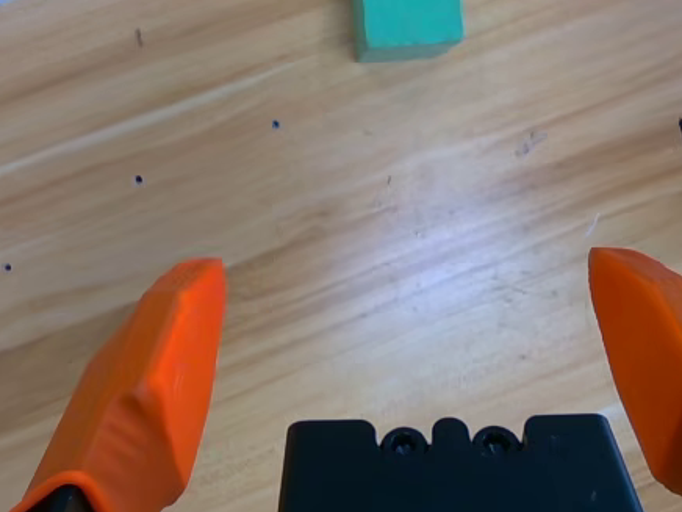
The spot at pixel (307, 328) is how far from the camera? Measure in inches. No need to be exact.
12
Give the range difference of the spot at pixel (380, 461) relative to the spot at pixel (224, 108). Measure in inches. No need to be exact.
-8
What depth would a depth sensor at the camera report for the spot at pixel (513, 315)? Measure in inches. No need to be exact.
12
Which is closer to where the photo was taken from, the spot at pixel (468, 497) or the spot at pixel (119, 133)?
spot at pixel (468, 497)
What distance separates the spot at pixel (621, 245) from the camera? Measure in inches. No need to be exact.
12
